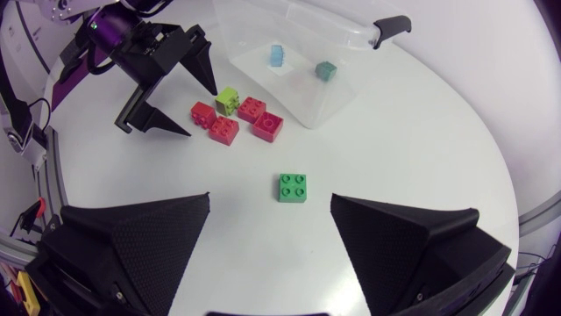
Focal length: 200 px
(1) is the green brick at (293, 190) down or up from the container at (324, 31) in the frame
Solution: down
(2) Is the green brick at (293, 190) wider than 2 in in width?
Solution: no
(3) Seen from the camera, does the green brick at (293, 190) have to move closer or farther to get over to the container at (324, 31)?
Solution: closer
